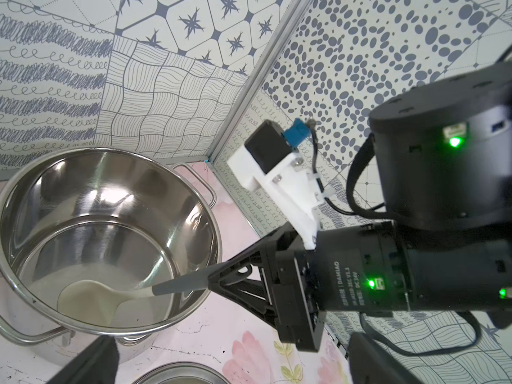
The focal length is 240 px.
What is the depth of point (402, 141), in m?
0.118
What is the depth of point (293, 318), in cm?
15.6
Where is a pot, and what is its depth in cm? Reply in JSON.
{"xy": [98, 215], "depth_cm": 45.7}
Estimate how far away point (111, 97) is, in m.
0.477
